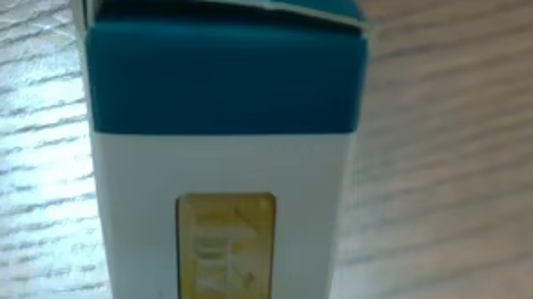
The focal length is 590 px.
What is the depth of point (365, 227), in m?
0.15
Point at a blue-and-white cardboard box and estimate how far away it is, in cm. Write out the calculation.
Location: (218, 15)
Endpoints: (92, 144), (358, 108)
Span in pixels = √((358 - 92)² + (144 - 108)²) = 268 px
Real span ≈ 2.0 cm
Depth = focal length × real span / span in pixels = 590 × 2.0 / 268 = 4.4 cm
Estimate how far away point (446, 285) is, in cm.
15.6
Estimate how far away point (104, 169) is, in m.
0.04
